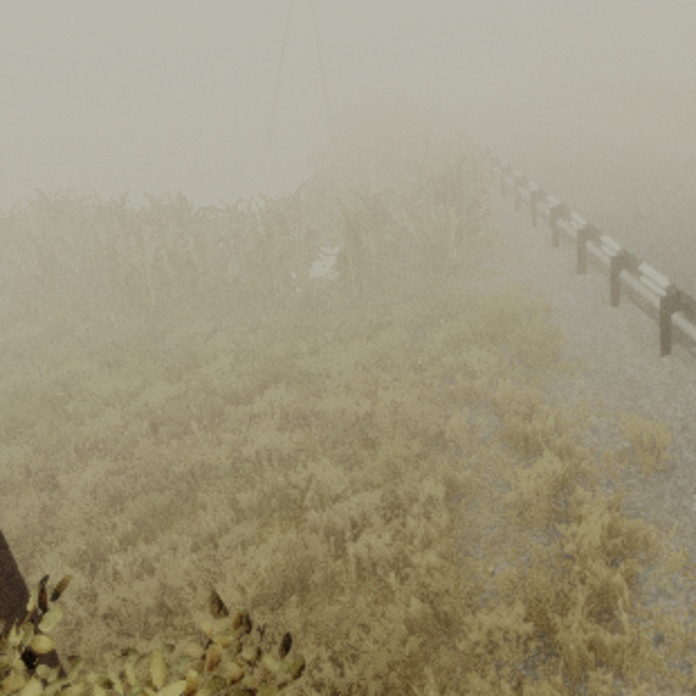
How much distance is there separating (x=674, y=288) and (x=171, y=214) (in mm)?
9995

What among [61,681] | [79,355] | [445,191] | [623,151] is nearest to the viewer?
[61,681]

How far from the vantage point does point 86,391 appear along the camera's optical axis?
10.7m

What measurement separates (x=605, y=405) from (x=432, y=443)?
213 cm

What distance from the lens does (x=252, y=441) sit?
8370 millimetres

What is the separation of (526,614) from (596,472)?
224 cm

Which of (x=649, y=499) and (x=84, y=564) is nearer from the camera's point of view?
(x=649, y=499)

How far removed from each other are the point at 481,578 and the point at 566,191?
15410 millimetres

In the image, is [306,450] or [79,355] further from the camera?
[79,355]

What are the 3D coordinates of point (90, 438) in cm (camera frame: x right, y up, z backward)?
(-289, -100, -906)

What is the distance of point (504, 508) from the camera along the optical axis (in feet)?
22.6

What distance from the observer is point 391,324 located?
12164 millimetres

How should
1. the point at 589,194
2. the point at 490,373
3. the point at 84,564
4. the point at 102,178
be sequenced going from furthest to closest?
1. the point at 102,178
2. the point at 589,194
3. the point at 490,373
4. the point at 84,564

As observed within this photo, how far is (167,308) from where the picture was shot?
12.4m

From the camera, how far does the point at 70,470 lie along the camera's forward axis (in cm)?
848

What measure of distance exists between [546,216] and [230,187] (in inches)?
735

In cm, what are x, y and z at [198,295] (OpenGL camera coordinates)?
(-271, 107, -1418)

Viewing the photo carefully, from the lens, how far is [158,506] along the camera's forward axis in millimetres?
7520

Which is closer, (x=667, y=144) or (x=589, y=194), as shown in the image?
(x=589, y=194)

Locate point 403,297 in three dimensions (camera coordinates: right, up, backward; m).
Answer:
(1.04, 0.94, -12.74)
